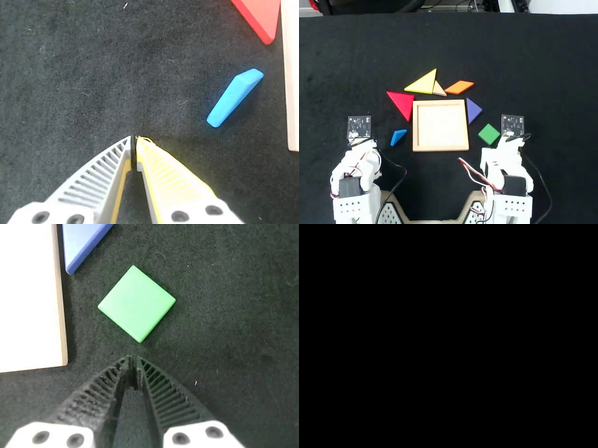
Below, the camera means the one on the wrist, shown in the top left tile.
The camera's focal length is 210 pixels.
What's the grasp width for the light blue triangle seen at column 234, row 97? (Unit: centimeters)
Answer: 1.2
What's the end-to-end length of the light blue triangle seen at column 234, row 97? (Unit: centimeters)
Answer: 4.6
What's the depth to the light blue triangle seen at column 234, row 97? (Unit: centimeters)
Answer: 12.3
